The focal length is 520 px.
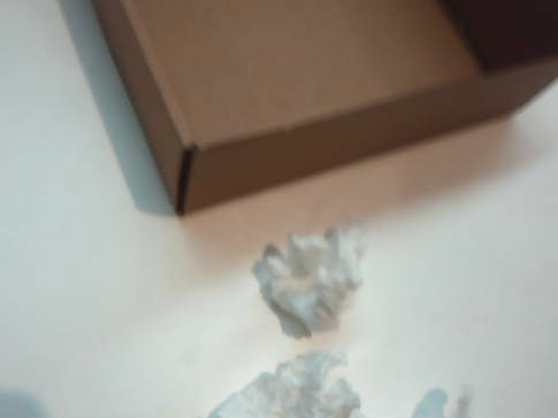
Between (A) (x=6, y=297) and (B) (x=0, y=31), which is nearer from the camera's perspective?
(A) (x=6, y=297)

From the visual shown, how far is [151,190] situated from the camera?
0.23 metres

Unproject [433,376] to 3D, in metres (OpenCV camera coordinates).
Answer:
(0.068, 0.074, 0.232)

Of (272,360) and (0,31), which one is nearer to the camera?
(272,360)

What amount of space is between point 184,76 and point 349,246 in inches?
4.57

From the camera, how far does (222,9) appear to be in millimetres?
283

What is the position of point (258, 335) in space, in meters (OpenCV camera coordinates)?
(-0.009, 0.054, 0.220)

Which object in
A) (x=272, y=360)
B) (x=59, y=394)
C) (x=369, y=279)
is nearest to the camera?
(x=59, y=394)

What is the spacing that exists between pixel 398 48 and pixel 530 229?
0.12 m

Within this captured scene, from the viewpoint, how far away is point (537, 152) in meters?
0.30

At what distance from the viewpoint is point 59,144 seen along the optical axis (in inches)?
9.18

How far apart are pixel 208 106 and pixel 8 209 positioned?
102mm

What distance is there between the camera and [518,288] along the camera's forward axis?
0.26 metres

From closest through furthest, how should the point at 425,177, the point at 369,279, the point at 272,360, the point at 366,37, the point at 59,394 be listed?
the point at 59,394
the point at 272,360
the point at 369,279
the point at 425,177
the point at 366,37

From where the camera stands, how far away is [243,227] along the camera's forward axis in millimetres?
238

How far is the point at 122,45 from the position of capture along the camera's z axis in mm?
224

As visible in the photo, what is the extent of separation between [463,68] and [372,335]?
167 millimetres

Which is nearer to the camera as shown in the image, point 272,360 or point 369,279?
point 272,360

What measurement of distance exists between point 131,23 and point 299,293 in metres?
0.12

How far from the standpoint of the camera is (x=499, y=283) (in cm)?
25.9

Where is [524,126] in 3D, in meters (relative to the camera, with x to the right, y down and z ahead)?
(0.137, -0.046, 0.303)

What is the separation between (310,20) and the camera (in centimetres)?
29.4

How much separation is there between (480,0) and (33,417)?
301 mm
